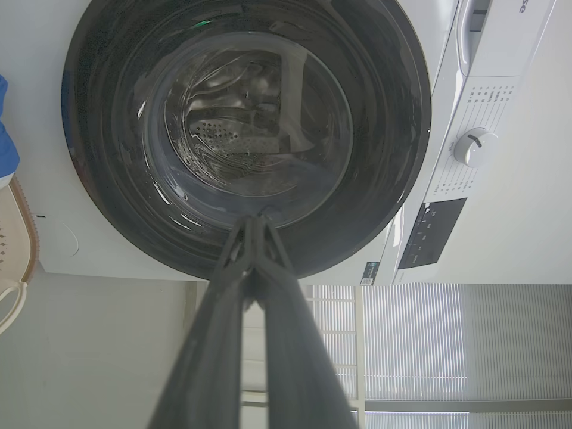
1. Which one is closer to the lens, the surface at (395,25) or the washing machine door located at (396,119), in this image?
The surface at (395,25).
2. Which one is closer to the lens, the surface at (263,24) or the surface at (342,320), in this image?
The surface at (263,24).
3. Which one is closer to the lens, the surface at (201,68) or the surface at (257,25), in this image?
The surface at (257,25).
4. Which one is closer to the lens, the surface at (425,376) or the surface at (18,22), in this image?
The surface at (18,22).
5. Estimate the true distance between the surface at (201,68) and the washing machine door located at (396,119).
About 10.9 inches.
